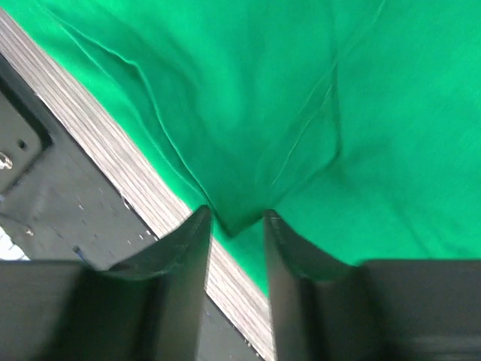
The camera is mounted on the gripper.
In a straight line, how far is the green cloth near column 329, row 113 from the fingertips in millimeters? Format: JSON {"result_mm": 68}
